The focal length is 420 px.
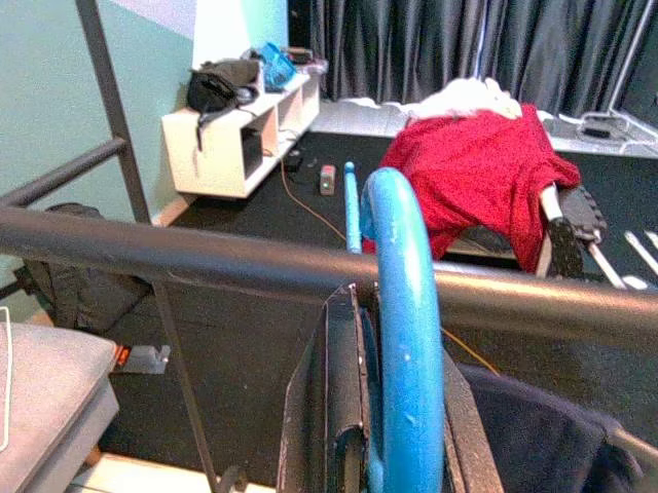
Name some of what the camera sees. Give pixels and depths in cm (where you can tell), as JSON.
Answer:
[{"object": "rail", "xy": [175, 253]}, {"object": "hook", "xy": [404, 309], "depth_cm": 6.4}]

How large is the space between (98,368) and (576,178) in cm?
141.4

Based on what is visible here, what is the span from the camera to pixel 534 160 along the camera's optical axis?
127.3 centimetres

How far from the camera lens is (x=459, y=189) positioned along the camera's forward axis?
49.25 inches

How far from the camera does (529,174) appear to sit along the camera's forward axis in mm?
1227

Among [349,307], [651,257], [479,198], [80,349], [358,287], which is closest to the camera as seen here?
[349,307]

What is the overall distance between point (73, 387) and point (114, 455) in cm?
35.2

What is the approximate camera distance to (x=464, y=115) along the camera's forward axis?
1.649 metres

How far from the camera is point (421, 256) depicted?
6.8 cm

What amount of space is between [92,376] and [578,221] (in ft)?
4.161

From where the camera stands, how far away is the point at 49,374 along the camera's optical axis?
0.793 metres

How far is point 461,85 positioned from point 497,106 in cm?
18.9

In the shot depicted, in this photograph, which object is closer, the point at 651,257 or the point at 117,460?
the point at 117,460

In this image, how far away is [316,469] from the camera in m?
0.065

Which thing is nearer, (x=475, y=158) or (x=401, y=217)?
(x=401, y=217)

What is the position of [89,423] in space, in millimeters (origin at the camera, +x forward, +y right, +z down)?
(872, -504, 384)

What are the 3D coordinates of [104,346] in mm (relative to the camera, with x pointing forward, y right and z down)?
(883, -480, 224)

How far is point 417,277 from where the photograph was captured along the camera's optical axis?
2.60 inches
